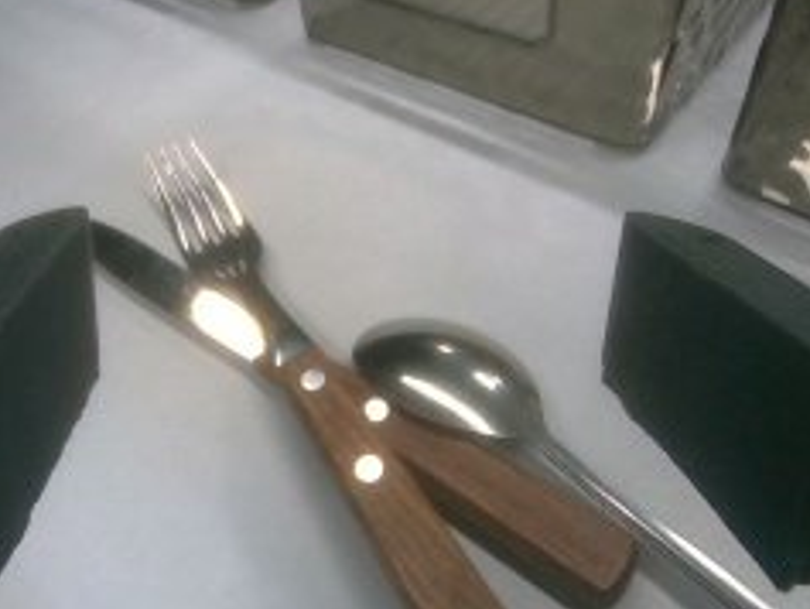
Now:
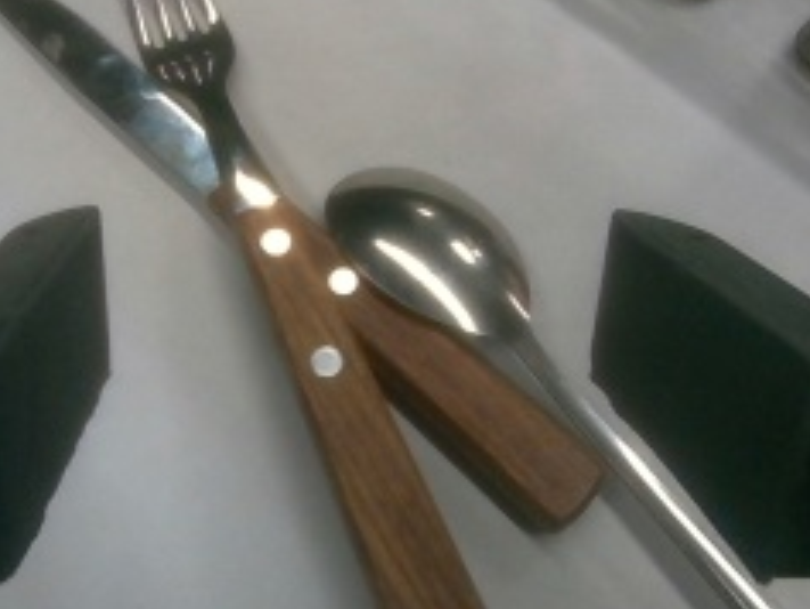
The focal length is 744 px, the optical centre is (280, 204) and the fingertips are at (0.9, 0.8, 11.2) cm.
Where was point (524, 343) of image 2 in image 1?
[542, 440]
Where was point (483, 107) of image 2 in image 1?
[475, 260]
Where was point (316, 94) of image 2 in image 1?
[334, 269]
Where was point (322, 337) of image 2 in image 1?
[363, 448]
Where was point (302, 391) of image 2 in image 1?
[352, 498]
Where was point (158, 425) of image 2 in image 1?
[230, 563]
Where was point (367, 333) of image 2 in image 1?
[403, 451]
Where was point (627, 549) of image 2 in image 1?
out of view
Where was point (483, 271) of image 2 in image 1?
[497, 387]
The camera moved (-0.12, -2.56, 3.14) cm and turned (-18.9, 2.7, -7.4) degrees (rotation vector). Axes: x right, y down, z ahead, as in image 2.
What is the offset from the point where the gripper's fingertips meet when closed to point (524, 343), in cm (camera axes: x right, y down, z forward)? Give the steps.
In image 1: (542, 440)
Lens distortion: small
With the camera's turn undone = (542, 440) rotated by (18.9, -2.7, 7.4) degrees = (476, 213)
Parallax in y = 213 - 343 = -130 px
Pixels from centre = 213 - 204 = 9 px
Depth = (focal length * move down - pixels from centre * move ahead) / parallax = (744 * (-2.56) - 9 * 3.14) / (-130) = (-1904.64 - 28.26) / (-130) = -1932.9 / (-130) = 14.9 cm
Right of the camera = (x - centre x) * depth / focal length = (524 - 280) * 14.9 / 744 = 4.9 cm
Down from the camera = (y - centre y) * depth / focal length = (343 - 204) * 14.9 / 744 = 2.8 cm
Offset = (right, down, depth) - fingertips = (4.9, 2.8, 14.9) - (0.9, 0.8, 11.2) = (4.0, 2.0, 3.7) cm
Is that point where the fingertips would close? no
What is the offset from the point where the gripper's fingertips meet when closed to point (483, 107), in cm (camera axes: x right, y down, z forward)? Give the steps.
In image 1: (475, 260)
Lens distortion: small
With the camera's turn undone = (475, 260) rotated by (18.9, -2.7, 7.4) degrees = (449, 35)
Parallax in y = 35 - 107 = -72 px
Pixels from centre = 35 - 204 = -169 px
Depth = (focal length * move down - pixels from centre * move ahead) / parallax = (744 * (-2.56) - (-169) * 3.14) / (-72) = (-1904.64 - (-530.66)) / (-72) = -1373.98 / (-72) = 19.1 cm
Right of the camera = (x - centre x) * depth / focal length = (483 - 280) * 19.1 / 744 = 5.2 cm
Down from the camera = (y - centre y) * depth / focal length = (107 - 204) * 19.1 / 744 = -2.5 cm
Offset = (right, down, depth) - fingertips = (5.2, -2.5, 19.1) - (0.9, 0.8, 11.2) = (4.3, -3.3, 7.9) cm
Is that point where the fingertips would close? no
